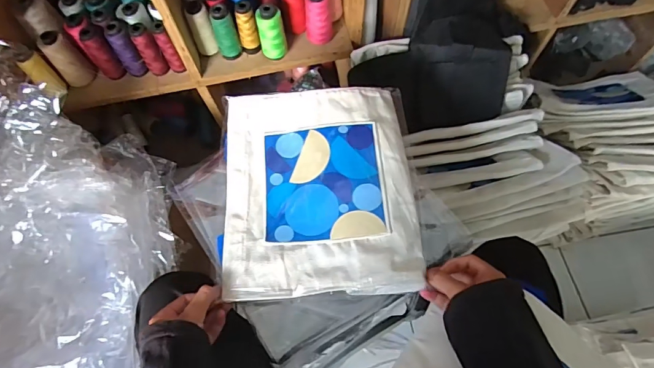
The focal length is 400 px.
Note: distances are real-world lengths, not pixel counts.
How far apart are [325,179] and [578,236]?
75.0 cm

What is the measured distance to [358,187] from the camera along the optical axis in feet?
1.716

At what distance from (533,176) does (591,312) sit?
439mm

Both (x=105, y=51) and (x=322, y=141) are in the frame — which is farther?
(x=105, y=51)

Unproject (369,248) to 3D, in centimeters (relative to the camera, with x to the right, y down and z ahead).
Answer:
(5.1, 7.6, 48.6)

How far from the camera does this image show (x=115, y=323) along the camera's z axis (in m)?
0.578

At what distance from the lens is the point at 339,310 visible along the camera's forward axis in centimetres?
48.6

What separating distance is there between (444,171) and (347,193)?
1.098ft

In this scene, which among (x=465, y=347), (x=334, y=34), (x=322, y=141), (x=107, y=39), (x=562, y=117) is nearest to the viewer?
(x=465, y=347)

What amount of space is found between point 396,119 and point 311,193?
16.7 centimetres

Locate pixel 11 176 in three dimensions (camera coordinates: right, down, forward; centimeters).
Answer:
(-49.9, -1.3, 62.2)

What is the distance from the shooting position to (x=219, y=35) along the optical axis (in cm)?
77.3

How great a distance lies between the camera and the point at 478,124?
728 mm

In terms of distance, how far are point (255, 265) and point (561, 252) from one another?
836 mm

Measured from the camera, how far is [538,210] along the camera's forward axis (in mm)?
754

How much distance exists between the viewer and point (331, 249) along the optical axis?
0.496 meters

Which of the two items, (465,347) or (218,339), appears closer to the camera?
(465,347)

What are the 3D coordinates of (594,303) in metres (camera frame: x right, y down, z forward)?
(0.632, 0.283, 0.990)

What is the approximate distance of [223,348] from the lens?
0.470m

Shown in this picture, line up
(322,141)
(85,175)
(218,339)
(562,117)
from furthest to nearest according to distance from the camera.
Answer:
1. (562,117)
2. (85,175)
3. (322,141)
4. (218,339)

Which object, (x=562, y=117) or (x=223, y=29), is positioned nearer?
(x=223, y=29)

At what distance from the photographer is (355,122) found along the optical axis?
55.7 centimetres

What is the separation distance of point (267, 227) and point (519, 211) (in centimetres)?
48.7
